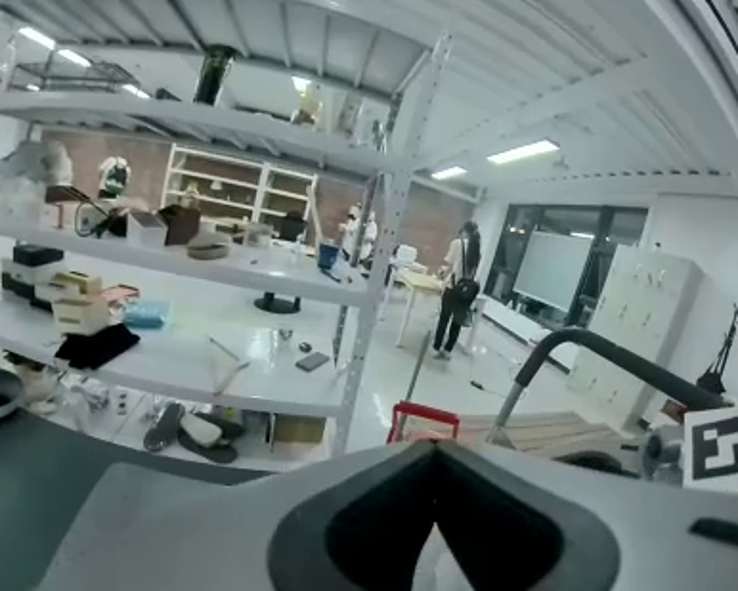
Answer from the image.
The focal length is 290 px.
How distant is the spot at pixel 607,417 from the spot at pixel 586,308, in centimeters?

Straight line: 182.5 cm.

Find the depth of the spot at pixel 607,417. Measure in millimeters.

Close to 2215 mm.

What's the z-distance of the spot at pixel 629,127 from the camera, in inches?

The depth is 70.6 in.

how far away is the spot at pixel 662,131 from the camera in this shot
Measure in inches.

Looks like 61.5 in.

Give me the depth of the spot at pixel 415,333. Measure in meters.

Its depth is about 3.726 m.

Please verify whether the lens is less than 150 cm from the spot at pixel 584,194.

no

